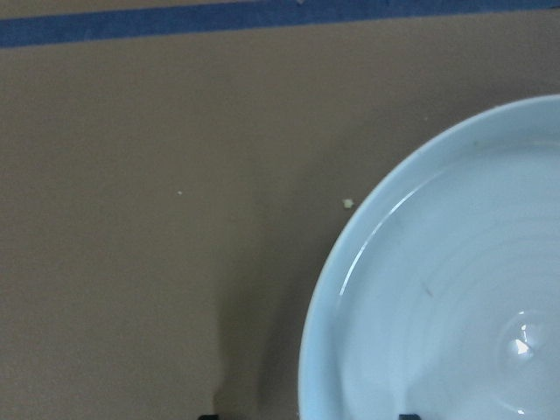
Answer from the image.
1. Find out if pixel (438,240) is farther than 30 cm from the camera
no
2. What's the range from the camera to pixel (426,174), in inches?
~5.7 in
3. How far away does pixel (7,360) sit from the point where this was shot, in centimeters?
~14.8 cm
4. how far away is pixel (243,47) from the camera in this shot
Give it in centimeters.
~14.7 cm
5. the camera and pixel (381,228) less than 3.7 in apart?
no
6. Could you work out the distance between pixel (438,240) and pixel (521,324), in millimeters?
~46 mm
